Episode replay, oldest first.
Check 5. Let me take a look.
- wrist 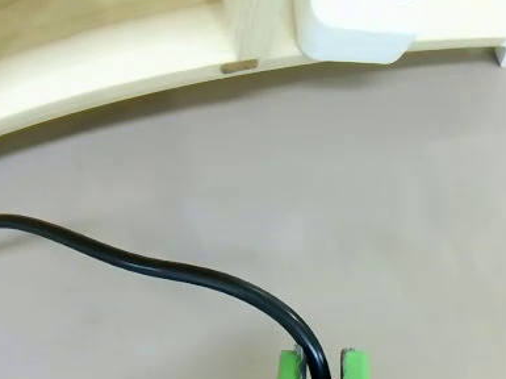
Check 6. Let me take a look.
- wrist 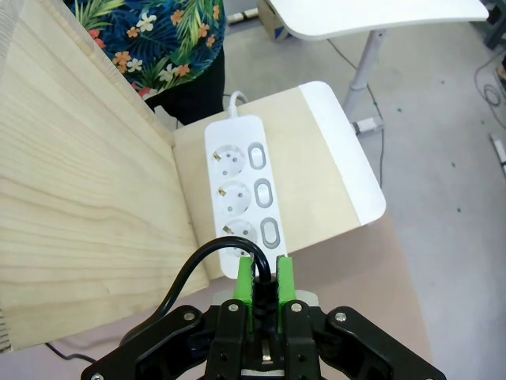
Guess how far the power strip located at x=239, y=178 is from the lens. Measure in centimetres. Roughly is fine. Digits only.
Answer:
31
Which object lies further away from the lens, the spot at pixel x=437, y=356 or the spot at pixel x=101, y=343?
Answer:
spot at pixel x=437, y=356
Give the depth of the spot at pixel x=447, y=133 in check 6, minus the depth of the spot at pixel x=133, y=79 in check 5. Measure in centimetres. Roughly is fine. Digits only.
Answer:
105
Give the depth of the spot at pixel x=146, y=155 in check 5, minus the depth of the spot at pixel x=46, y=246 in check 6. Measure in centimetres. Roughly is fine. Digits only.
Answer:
22
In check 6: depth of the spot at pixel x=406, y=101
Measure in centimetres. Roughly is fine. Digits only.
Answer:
137
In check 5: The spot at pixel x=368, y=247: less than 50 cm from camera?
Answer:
Yes
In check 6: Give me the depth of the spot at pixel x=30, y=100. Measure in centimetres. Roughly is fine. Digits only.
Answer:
10
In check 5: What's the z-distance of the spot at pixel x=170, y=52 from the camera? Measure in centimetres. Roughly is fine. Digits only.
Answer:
26
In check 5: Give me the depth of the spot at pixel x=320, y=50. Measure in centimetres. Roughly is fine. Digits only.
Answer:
27
